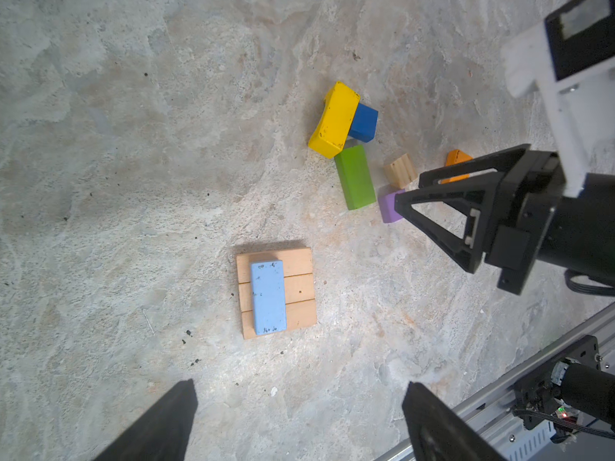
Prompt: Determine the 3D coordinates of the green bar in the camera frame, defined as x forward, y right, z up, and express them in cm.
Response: [27.2, 5.3, 8.4]

